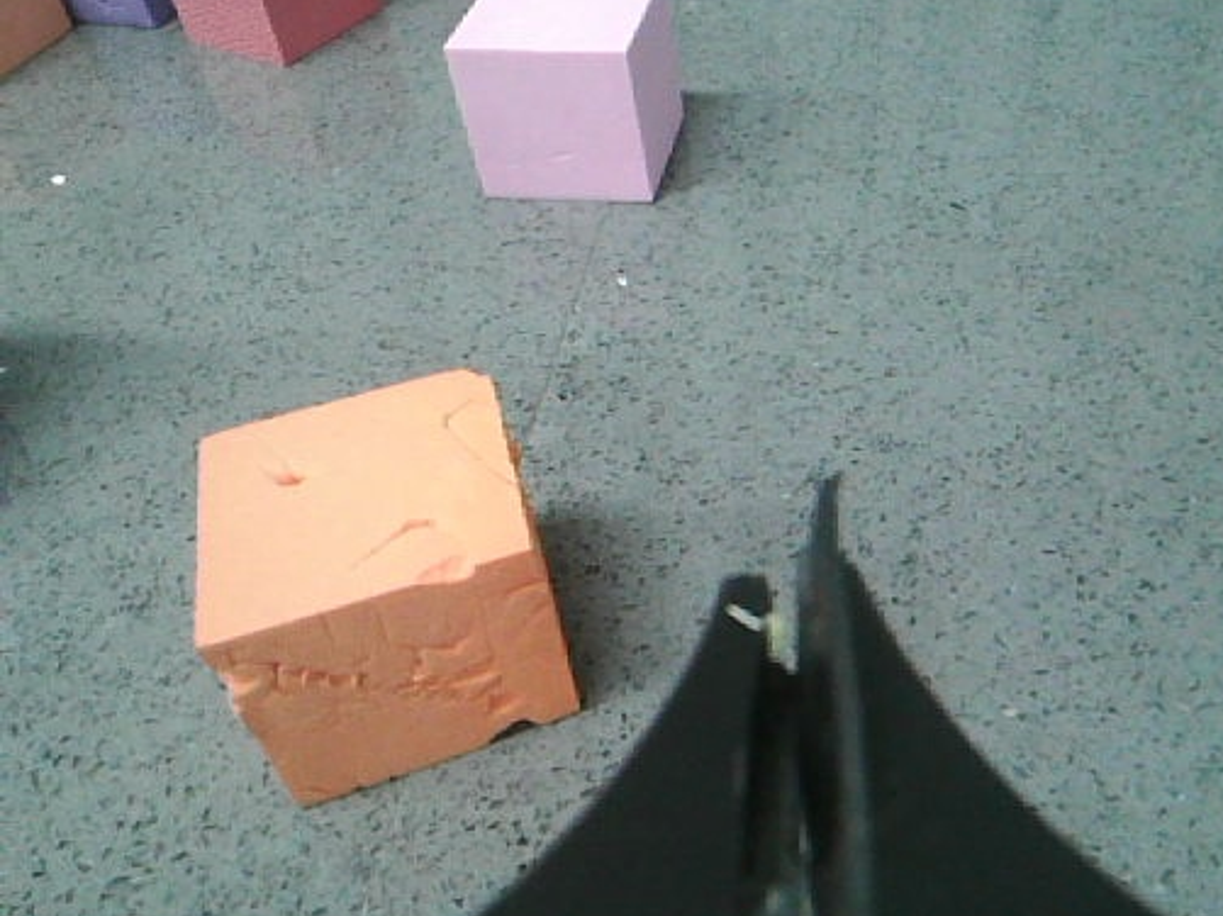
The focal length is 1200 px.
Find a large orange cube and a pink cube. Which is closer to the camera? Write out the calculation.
Large orange cube: pixel (378, 578), depth ~ 23.3 cm
Pink cube: pixel (563, 84), depth ~ 40.0 cm
Comparison: 23.3 < 40.0
Answer: large orange cube
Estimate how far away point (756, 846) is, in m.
0.076
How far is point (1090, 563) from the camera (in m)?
0.299
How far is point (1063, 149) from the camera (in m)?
0.439
